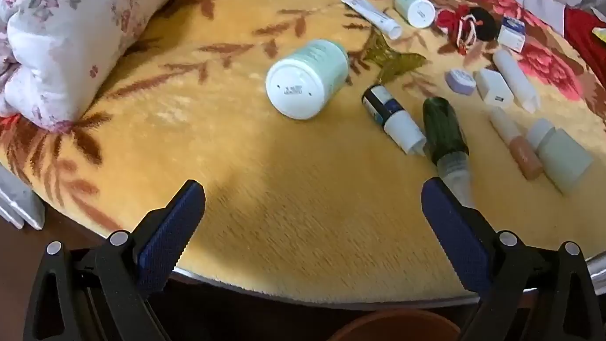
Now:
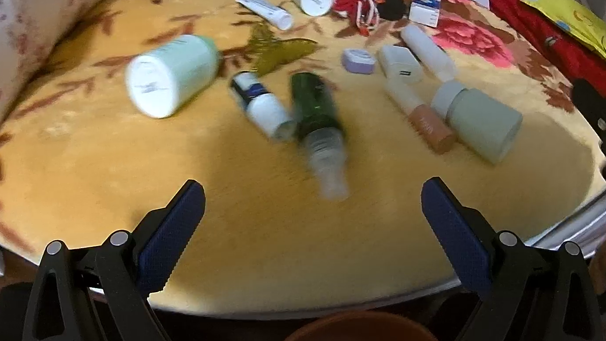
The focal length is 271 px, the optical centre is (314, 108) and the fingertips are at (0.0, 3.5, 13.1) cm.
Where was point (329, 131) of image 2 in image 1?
[463, 155]
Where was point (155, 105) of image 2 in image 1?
[295, 107]
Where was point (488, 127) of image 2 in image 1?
[568, 164]
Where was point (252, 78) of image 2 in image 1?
[386, 93]
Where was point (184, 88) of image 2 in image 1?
[328, 96]
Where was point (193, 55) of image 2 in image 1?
[336, 64]
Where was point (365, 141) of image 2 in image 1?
[478, 163]
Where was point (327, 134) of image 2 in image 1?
[461, 157]
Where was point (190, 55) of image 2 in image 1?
[334, 64]
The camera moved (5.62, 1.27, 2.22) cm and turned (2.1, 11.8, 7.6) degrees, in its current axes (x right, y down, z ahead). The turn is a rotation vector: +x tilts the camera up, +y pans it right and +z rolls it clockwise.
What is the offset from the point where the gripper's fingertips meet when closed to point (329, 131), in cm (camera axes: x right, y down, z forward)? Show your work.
In image 1: (463, 155)
Lens distortion: too large to triangulate
Depth ≈ 14.6 cm
Right of the camera = (x - centre x) · depth / focal length = (329 - 314) · 14.6 / 271 = 0.8 cm
Down from the camera = (y - centre y) · depth / focal length = (131 - 108) · 14.6 / 271 = 1.2 cm
Offset = (right, down, depth) - fingertips = (0.8, 1.2, 14.6) - (0.0, 3.5, 13.1) = (0.8, -2.3, 1.5) cm
Between the fingers? no
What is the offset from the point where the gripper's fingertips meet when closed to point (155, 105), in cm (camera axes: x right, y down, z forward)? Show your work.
In image 1: (295, 107)
Lens distortion: too large to triangulate
Depth ≈ 16.0 cm
Right of the camera ≈ -10.8 cm
Down from the camera ≈ -0.2 cm
Offset = (right, down, depth) - fingertips = (-10.8, -0.2, 16.0) - (0.0, 3.5, 13.1) = (-10.8, -3.7, 2.9) cm
Between the fingers? no
